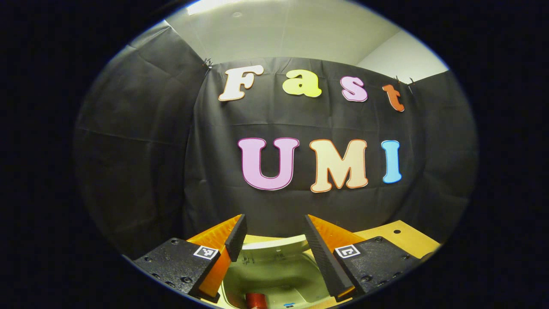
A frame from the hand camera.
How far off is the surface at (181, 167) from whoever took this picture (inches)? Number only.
24.2
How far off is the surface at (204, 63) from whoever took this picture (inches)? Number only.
24.9
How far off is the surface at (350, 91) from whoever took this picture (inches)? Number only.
24.9
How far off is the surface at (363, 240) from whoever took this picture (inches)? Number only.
2.7
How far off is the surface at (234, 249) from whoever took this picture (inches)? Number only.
3.5
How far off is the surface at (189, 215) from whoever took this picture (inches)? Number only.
25.3
